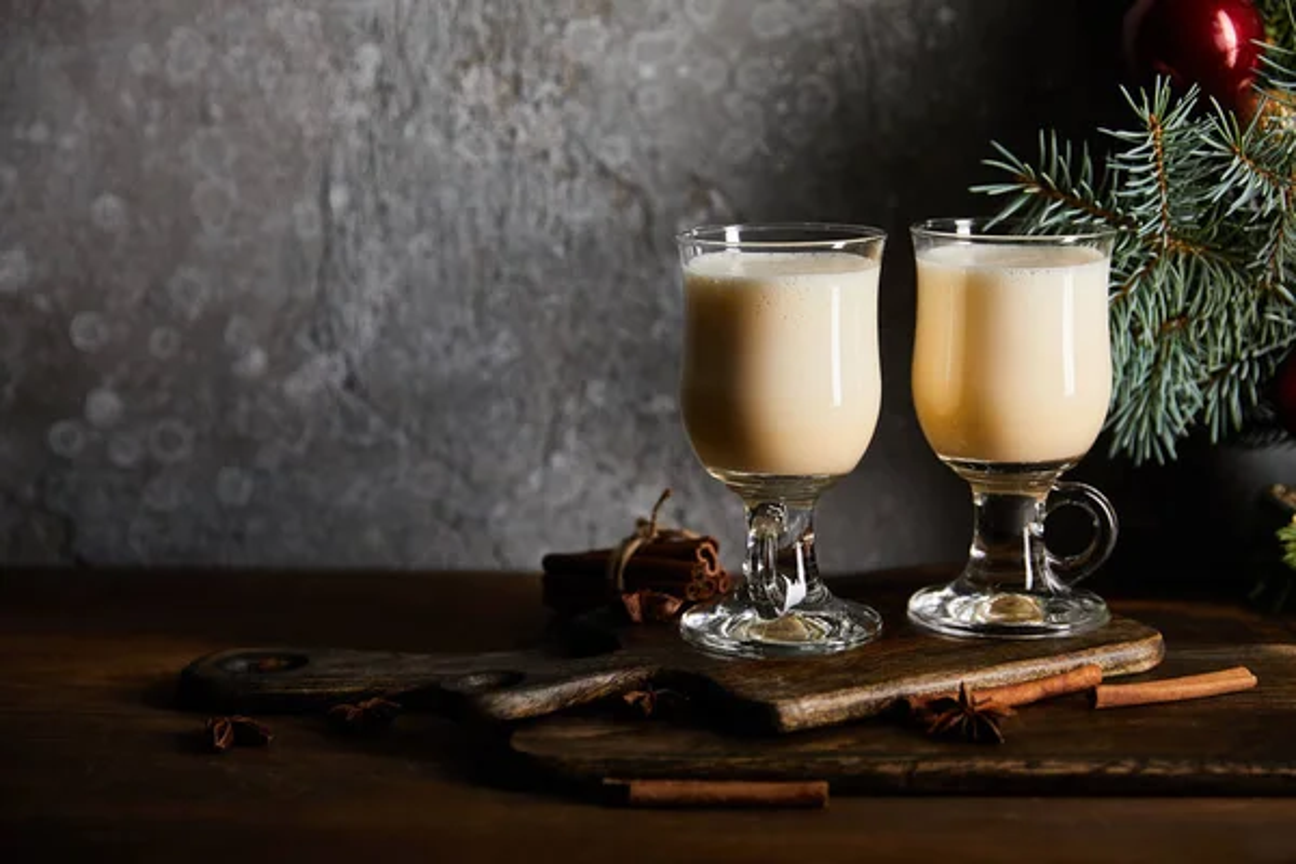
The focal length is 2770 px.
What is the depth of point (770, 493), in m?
1.012
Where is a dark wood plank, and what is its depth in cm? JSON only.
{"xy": [666, 659], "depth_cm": 97.8}
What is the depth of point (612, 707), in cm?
95.7
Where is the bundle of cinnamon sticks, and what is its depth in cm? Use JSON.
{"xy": [636, 575], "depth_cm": 107.9}
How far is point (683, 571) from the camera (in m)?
1.072
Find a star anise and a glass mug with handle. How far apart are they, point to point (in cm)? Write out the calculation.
Star anise: pixel (962, 718), depth ~ 92.3 cm
Glass mug with handle: pixel (780, 417), depth ~ 99.0 cm
Difference across the image ~ 11.5 cm
Depth difference = 99.0 - 92.3 = 6.7 cm
Distance = sqrt(difference across the image**2 + depth difference**2) = sqrt(11.5**2 + 6.7**2) = 13.3 cm
